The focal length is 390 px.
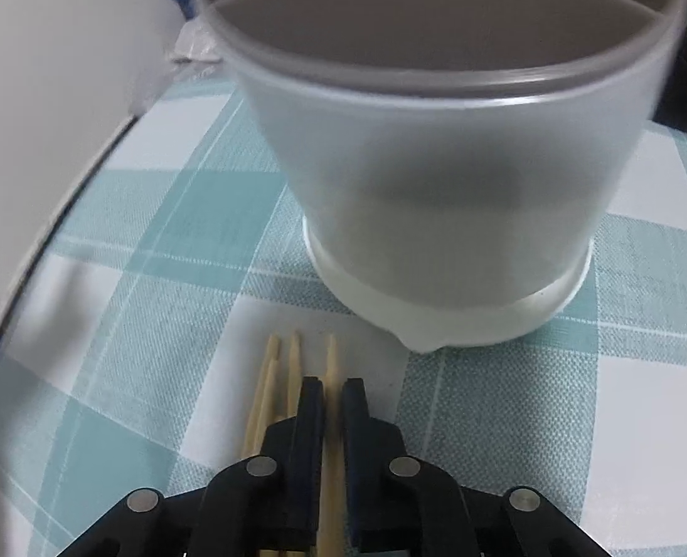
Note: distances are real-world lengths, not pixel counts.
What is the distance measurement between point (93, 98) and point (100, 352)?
985mm

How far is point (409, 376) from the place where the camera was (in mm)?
121

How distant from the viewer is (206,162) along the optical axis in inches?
7.70

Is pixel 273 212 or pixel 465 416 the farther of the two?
pixel 273 212

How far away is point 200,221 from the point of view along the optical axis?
174 millimetres

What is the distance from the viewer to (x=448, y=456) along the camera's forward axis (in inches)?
4.17

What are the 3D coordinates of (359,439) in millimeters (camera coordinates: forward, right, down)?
(89, 4, 39)

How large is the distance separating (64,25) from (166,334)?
1011mm

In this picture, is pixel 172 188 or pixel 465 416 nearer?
pixel 465 416

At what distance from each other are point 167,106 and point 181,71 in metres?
0.890

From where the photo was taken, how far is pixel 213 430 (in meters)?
0.123

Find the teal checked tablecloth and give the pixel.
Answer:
(668, 419)

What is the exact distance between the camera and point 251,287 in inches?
5.91

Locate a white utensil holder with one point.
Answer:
(449, 137)

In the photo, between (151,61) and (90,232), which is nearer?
(90,232)

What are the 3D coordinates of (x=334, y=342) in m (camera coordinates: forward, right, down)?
(0.130, -0.003, 0.022)

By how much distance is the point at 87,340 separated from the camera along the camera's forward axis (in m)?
0.151

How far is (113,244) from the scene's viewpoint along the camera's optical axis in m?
0.178

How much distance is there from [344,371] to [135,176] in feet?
0.572
